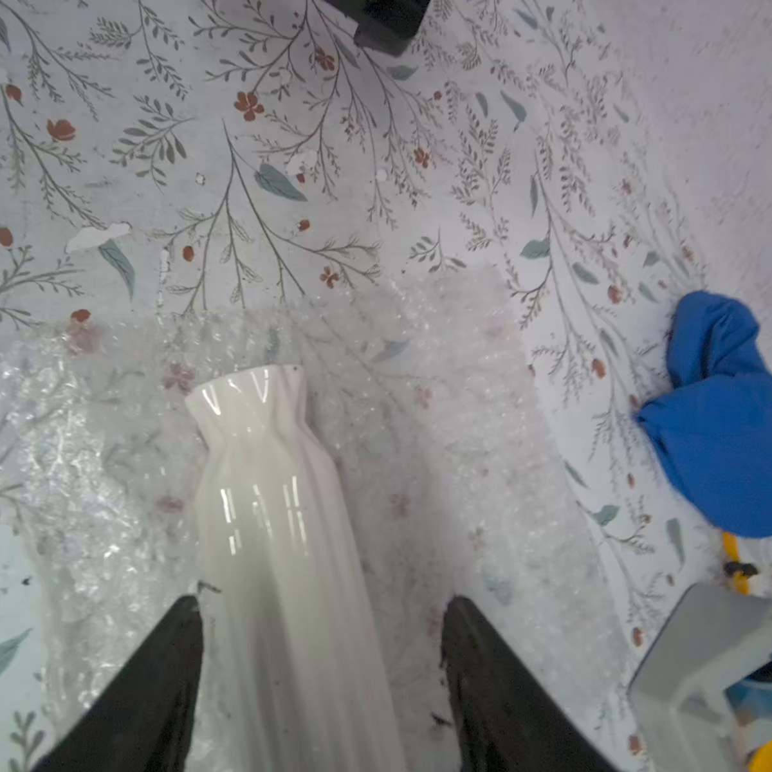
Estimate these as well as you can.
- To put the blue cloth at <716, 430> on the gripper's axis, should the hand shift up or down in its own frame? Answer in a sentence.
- Shift down.
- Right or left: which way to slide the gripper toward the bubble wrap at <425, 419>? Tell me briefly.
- The bubble wrap at <425, 419>? right.
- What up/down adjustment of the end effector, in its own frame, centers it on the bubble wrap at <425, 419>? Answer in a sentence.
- It's 0.049 m down in the gripper's frame.
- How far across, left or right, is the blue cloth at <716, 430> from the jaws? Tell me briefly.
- Looks like 0.293 m right.
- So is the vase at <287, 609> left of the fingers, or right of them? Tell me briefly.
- left
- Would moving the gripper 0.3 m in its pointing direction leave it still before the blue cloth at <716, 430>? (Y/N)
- N
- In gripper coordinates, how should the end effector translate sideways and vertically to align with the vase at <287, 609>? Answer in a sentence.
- Move the gripper 0.013 m left and 0.048 m down.
